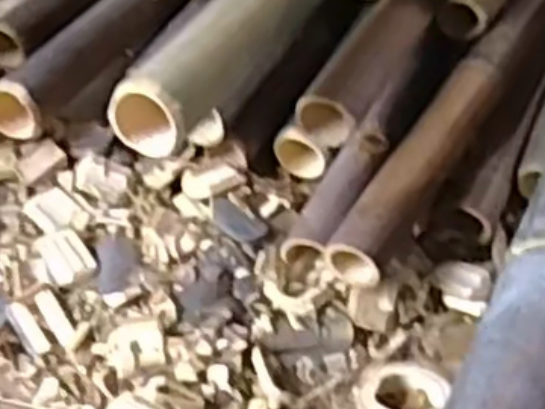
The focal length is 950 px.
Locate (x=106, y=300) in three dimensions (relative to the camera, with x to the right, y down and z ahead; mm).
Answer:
(-143, 82, 816)

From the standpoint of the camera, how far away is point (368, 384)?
0.772m

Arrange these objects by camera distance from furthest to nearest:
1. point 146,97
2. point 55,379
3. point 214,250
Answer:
point 214,250 → point 55,379 → point 146,97

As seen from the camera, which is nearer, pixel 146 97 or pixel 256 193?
pixel 146 97

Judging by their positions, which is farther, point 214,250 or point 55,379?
point 214,250

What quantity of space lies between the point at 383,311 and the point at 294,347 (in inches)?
3.39

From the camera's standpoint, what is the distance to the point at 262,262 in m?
0.860

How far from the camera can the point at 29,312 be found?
0.792 m

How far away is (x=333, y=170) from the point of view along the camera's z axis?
915mm

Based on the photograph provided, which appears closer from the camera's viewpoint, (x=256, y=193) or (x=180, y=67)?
(x=180, y=67)

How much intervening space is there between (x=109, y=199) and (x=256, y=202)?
5.43 inches

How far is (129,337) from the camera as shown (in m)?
0.793

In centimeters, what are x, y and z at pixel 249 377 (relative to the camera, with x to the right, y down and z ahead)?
(-2.1, 14.0, 79.1)

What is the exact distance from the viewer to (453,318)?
0.852 metres

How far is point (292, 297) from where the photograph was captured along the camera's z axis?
84.4cm

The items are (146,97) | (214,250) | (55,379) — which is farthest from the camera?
(214,250)

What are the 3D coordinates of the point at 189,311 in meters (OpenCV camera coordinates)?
(-0.072, 0.090, 0.819)

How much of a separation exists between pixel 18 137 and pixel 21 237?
0.101 m

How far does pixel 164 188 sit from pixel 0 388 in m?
0.245

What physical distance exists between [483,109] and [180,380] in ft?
1.302

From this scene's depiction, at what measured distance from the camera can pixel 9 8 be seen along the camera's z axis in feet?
3.309

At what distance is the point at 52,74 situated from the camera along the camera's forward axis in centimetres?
89.6

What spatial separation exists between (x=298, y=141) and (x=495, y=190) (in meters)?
0.192
